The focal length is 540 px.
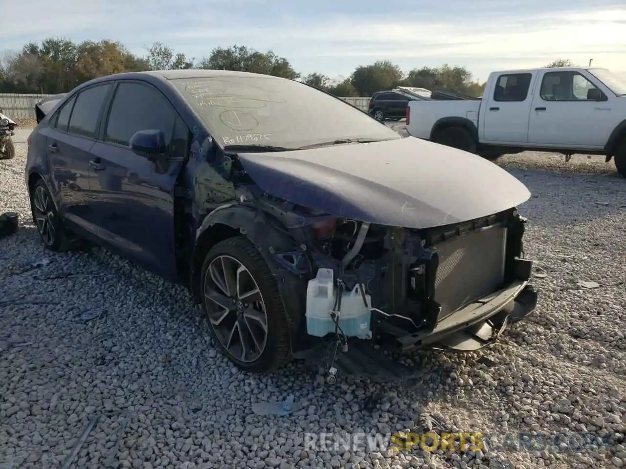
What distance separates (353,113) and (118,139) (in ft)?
6.26

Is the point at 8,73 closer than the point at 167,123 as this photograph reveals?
No

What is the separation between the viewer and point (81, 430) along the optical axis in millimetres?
2828

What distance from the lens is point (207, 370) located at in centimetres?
338

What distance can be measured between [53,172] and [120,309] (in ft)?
5.80

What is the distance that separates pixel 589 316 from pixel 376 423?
7.01 feet

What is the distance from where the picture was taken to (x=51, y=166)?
5.14 meters

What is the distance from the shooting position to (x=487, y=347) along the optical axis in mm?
3340

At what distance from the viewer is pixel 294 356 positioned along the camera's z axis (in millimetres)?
2998

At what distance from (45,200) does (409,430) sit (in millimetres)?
4479

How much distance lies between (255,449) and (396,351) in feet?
2.90

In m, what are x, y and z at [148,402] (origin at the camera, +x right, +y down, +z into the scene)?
(-0.93, 0.95, 3.05)

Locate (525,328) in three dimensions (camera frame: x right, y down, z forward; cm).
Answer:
(151, 67, 386)

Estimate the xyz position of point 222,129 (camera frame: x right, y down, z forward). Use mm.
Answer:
(-593, -689, 3551)

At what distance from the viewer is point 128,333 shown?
385cm

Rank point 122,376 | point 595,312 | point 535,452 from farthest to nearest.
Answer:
point 595,312, point 122,376, point 535,452

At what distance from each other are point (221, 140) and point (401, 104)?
74.9 ft

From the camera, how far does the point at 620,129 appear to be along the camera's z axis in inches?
368

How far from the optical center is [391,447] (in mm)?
2672

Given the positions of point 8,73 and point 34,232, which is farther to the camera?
point 8,73

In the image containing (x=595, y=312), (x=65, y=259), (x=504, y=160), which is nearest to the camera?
(x=595, y=312)

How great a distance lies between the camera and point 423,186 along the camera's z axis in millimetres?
3014

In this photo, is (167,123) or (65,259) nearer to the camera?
(167,123)
